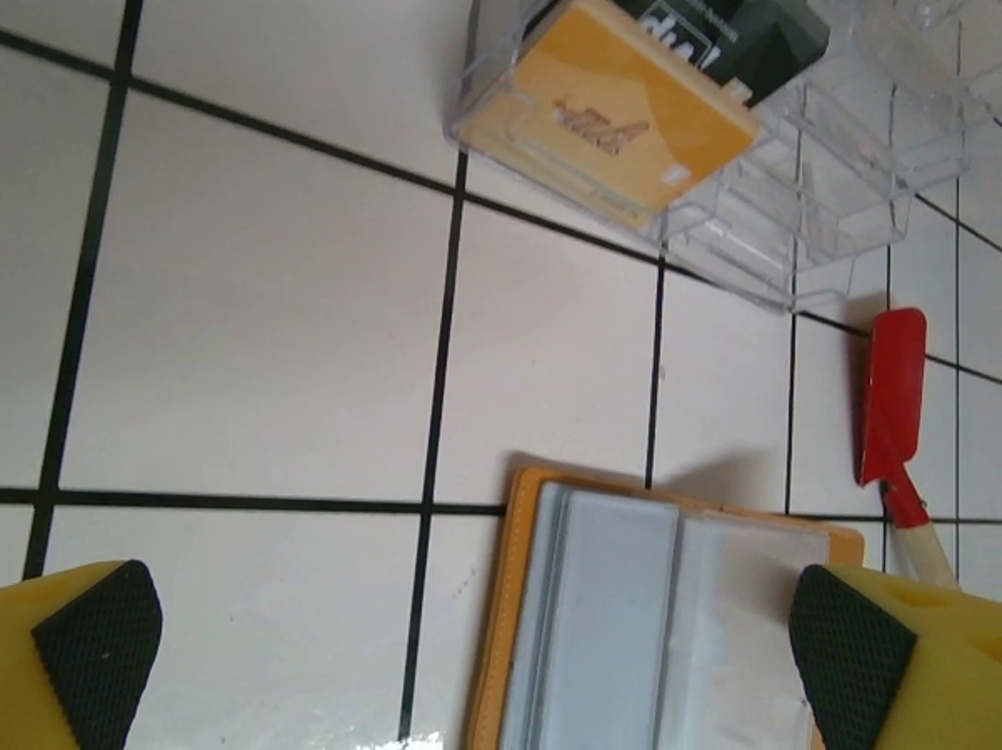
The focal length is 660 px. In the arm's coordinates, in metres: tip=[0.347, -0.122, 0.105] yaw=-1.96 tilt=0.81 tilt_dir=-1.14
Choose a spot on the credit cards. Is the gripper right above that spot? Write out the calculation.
Credit cards: pixel (612, 609)
Going straight down, the gripper lands at: (256, 514)
Gap right in the picture ≈ 0.119 m
Gap up in the picture ≈ -0.040 m
Picture right, in the arm's axes = (cos(yaw), sin(yaw)) = (cos(-1.96), sin(-1.96)) = (-0.379, -0.925)
Picture up, in the arm's axes = (-sin(yaw), cos(yaw)) = (0.925, -0.379)
Move = gap right × picture right + gap up × picture up = 0.119 × (-0.379, -0.925) + (-0.040) × (0.925, -0.379) = (-0.082, -0.095) m
New position = tip + move = (0.347, -0.122) + (-0.082, -0.095) = (0.265, -0.217) m
Distance to move = √((-0.082)² + (-0.095)²) = 0.125 m
Lined up (within 0.02 m)? 0.125 ≥ 0.02, so no
